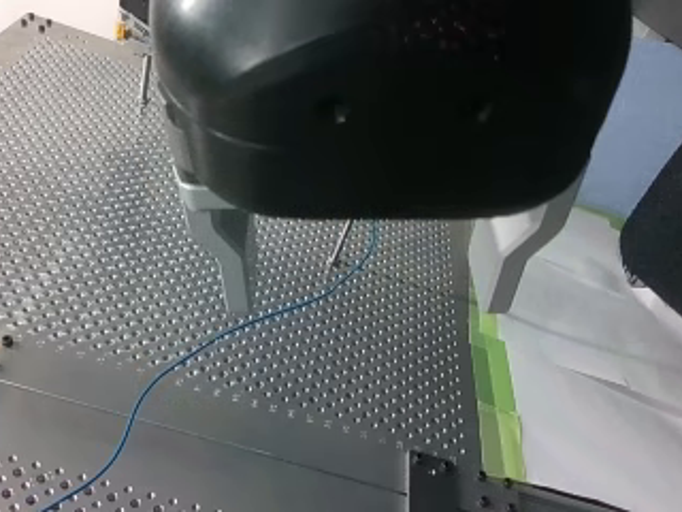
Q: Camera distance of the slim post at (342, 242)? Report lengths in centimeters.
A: 85.7 centimeters.
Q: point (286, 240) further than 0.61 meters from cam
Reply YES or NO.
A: YES.
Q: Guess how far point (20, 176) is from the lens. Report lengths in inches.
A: 31.6 inches.
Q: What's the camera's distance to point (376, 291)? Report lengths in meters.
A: 0.856 meters.
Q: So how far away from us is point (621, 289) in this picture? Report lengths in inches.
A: 42.8 inches.
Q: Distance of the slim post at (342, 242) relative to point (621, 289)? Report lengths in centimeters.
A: 51.9 centimeters.
